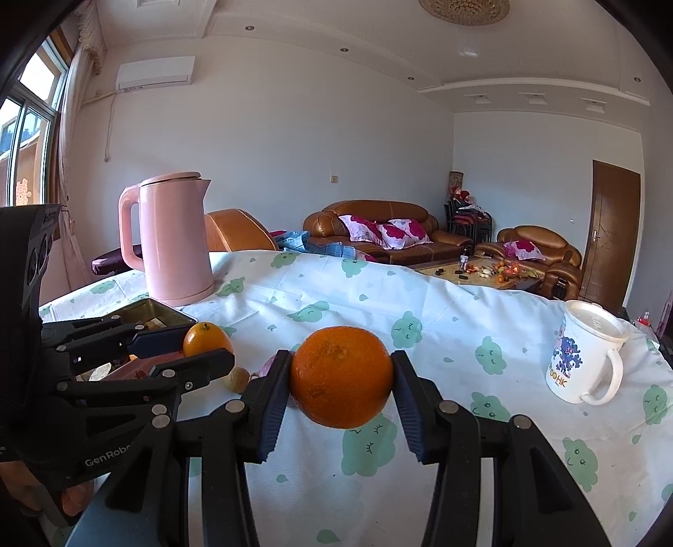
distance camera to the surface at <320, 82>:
2.30 m.
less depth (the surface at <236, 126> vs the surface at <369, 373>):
The surface at <369, 373>.
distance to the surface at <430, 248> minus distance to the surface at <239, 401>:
2.70 m.
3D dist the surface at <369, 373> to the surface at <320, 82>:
3.31 m.
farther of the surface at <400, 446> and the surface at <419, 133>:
The surface at <419, 133>.
